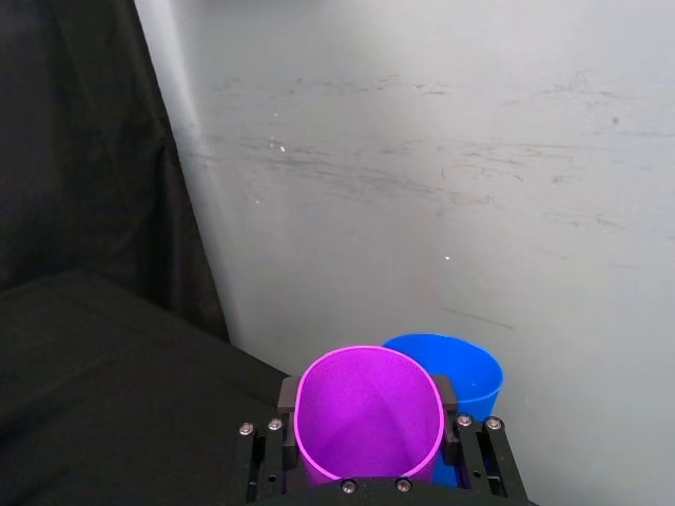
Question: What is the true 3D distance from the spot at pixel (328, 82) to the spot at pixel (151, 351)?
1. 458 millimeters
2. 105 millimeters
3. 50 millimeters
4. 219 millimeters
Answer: 1

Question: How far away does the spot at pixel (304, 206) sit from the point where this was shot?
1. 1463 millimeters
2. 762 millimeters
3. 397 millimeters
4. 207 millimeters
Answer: 2

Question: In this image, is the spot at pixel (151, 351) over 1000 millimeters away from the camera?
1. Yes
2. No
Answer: 2

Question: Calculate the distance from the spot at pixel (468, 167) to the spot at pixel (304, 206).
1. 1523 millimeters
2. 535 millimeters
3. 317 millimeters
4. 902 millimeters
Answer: 3

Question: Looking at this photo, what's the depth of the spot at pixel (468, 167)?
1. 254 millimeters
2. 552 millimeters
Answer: 2

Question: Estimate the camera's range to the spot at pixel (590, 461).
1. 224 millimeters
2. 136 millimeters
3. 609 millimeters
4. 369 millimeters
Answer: 3

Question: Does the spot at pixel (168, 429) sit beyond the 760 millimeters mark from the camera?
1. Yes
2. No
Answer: 2

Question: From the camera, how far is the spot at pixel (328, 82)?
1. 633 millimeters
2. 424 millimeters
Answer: 1

